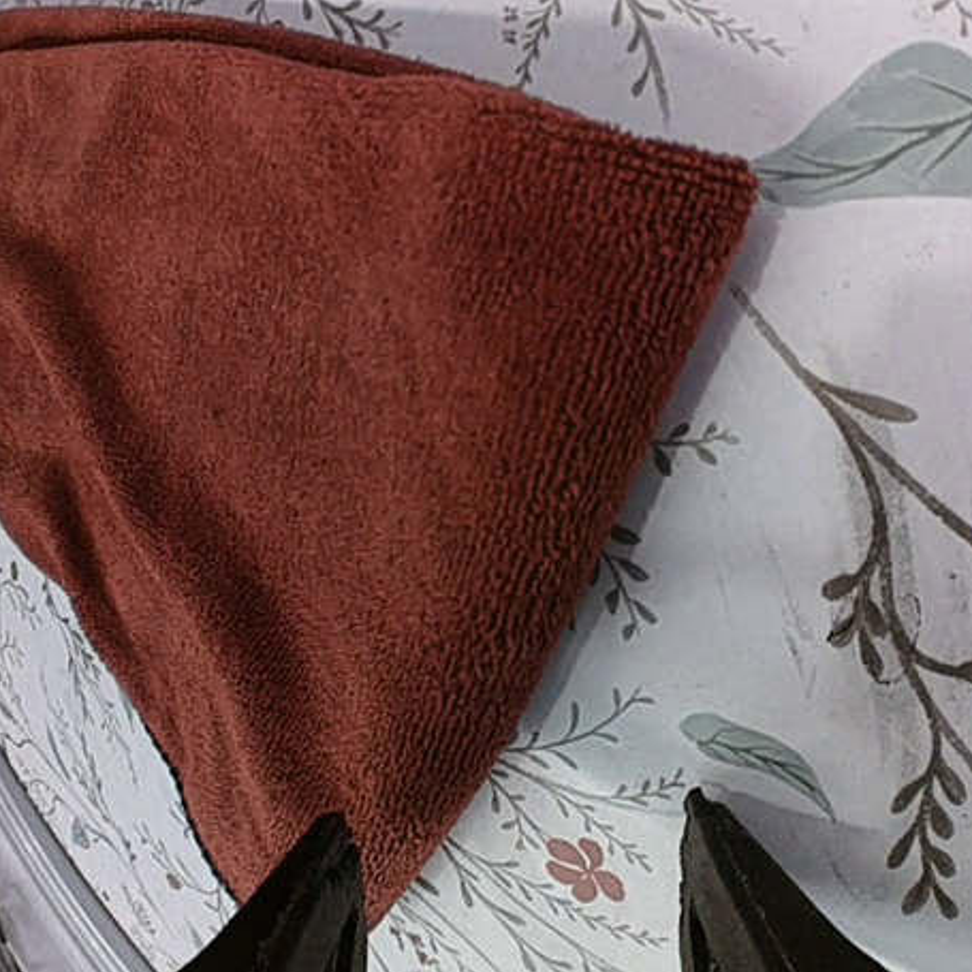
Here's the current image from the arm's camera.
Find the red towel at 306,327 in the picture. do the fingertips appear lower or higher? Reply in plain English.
In the picture, the fingertips appear lower than the red towel at 306,327.
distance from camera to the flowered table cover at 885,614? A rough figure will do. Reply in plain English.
From the viewpoint of this photo, the flowered table cover at 885,614 is 8 cm away.
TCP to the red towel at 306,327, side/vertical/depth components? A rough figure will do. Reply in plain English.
To land the fingertips on the red towel at 306,327, translate the gripper 3 cm to the left, 6 cm up and 5 cm forward.
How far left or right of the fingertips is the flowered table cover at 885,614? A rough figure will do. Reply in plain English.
The arm's lateral step to align the jaws with the flowered table cover at 885,614 is 4 cm to the right.
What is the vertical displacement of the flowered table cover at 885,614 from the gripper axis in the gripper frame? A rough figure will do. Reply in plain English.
The up/down offset of the flowered table cover at 885,614 from the tool axis, in the gripper's frame, is 4 cm up.
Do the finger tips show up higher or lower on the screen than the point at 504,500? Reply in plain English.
In the photo, the finger tips appear lower than the point at 504,500.
